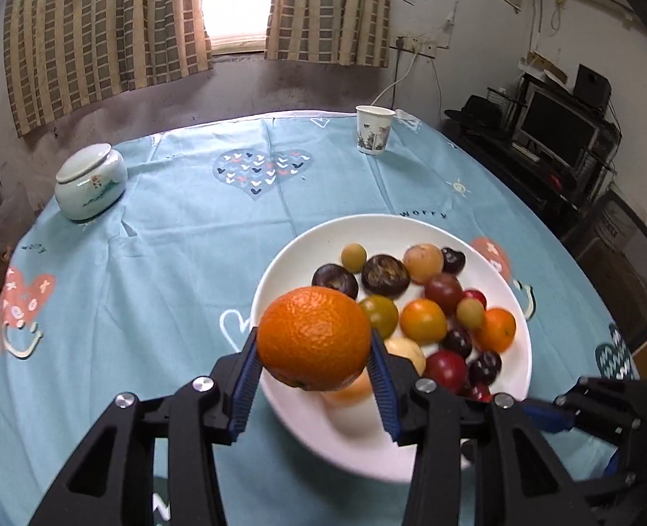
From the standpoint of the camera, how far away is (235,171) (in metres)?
0.398

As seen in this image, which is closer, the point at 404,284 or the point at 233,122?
the point at 404,284

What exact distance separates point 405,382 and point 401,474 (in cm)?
10.7

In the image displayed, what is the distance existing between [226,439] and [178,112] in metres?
1.112

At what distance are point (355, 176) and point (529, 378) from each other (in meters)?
0.356

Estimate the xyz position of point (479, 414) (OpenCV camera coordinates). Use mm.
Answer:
(51, 48, 67)

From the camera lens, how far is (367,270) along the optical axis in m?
0.245

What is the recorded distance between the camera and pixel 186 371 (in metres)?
0.191

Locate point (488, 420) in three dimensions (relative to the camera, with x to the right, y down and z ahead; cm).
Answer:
(5.1, 4.8, 6.2)

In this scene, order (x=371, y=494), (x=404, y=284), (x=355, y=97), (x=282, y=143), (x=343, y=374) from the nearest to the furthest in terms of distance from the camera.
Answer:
(x=343, y=374) < (x=371, y=494) < (x=404, y=284) < (x=282, y=143) < (x=355, y=97)

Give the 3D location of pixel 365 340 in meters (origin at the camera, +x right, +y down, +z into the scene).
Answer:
(0.016, 0.030, 0.102)

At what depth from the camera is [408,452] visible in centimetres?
15.5

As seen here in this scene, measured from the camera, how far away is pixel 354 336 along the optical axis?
0.321 feet

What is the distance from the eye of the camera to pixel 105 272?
24.2 cm

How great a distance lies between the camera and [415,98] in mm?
1055

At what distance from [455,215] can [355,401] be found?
0.993 feet

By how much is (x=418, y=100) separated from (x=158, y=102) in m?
1.125

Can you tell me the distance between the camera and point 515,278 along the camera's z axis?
11.44 inches

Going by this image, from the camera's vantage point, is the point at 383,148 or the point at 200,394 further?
the point at 383,148

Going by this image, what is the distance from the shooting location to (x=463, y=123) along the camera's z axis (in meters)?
1.007

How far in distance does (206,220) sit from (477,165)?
50.4 cm

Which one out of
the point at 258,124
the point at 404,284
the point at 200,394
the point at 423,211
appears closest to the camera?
the point at 200,394

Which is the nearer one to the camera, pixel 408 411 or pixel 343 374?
pixel 408 411
